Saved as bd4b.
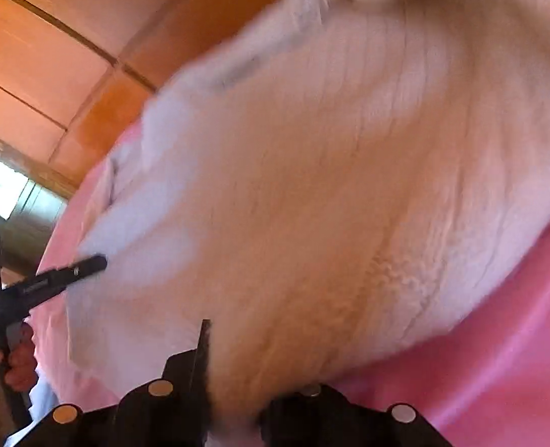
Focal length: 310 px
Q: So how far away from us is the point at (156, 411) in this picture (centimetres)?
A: approximately 6.7 centimetres
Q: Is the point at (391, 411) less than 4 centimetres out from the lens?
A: no
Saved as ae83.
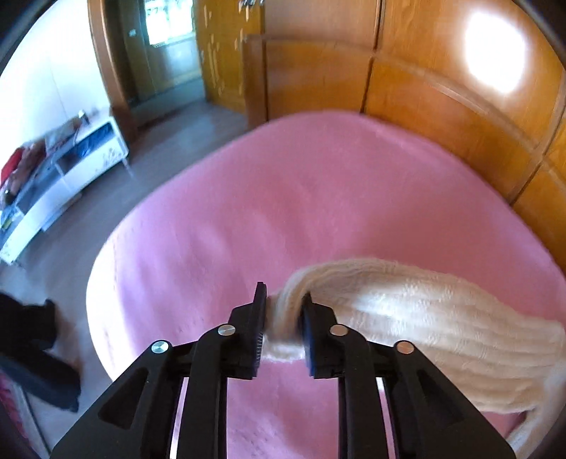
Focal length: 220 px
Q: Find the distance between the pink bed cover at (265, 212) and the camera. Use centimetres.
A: approximately 21.7 centimetres
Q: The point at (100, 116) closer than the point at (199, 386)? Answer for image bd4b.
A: no
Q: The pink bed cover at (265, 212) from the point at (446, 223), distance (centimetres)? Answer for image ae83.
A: approximately 22.5 centimetres
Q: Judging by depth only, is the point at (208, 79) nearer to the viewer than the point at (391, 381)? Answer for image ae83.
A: no
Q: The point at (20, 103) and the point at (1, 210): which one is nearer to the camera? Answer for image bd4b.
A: the point at (20, 103)
